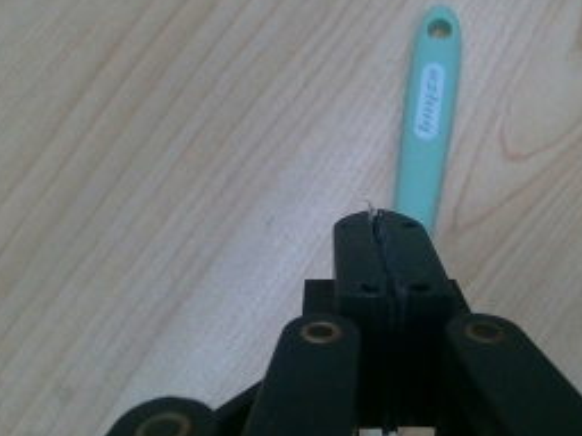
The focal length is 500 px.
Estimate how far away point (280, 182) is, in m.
0.159
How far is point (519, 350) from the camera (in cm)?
6.8
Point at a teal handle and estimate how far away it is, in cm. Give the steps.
Location: (435, 66)
Edges: (406, 115), (451, 121)
Span in pixels = sqrt((451 - 406)^2 + (121 - 115)^2) = 45 px
Physical span ≈ 1.4 cm
Distance from the camera = focal length * physical span / span in pixels = 500 * 1.4 / 45 = 15.6 cm
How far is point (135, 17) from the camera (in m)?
0.174
